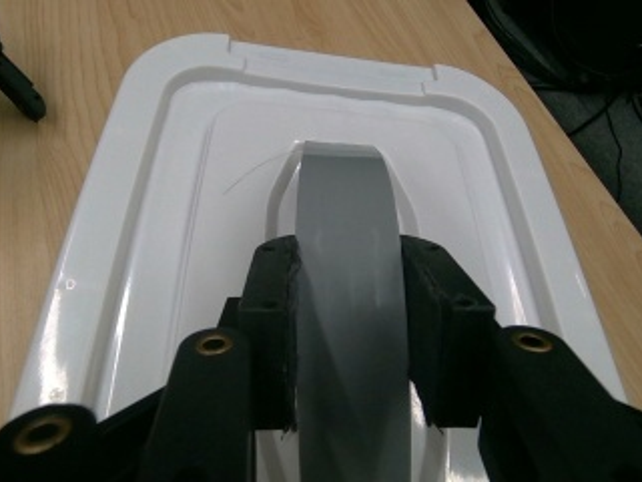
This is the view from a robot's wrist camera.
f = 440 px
From the viewpoint of this photo, the spot at pixel (x=600, y=99) is 1.54 m away.
The estimated depth of the spot at pixel (x=338, y=27) from the camera is 0.41 m.
The segment joining the spot at pixel (x=45, y=141) and the spot at pixel (x=604, y=83) has a length of 1.71 m.
Depth-wise, the spot at pixel (x=578, y=145) exceeds the spot at pixel (x=45, y=141) by 1.12 m.
